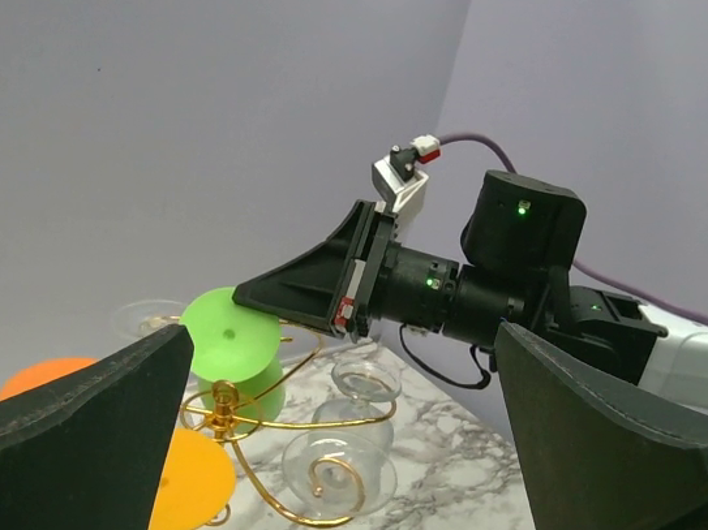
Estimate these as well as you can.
| distance from camera to pixel (x=269, y=26) | 69.4 centimeters |
| measured depth of pixel (x=502, y=270) | 35.1 centimeters |
| pixel (x=681, y=517) depth (from camera) | 6.2 centimeters |
| camera-to-pixel (x=430, y=395) distance | 100.1 centimeters |
| pixel (x=553, y=77) depth | 81.8 centimeters |
| depth to pixel (x=618, y=443) | 7.8 centimeters |
| pixel (x=400, y=20) camera range | 83.7 centimeters |
